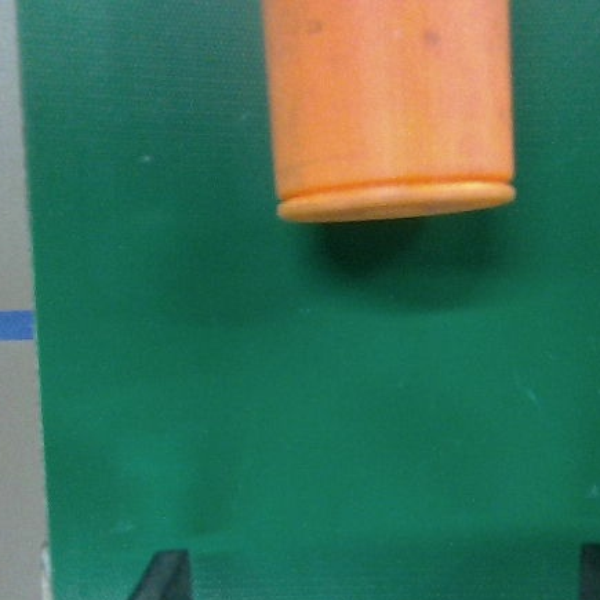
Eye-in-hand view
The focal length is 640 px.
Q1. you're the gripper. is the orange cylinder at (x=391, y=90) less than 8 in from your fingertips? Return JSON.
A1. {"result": true}

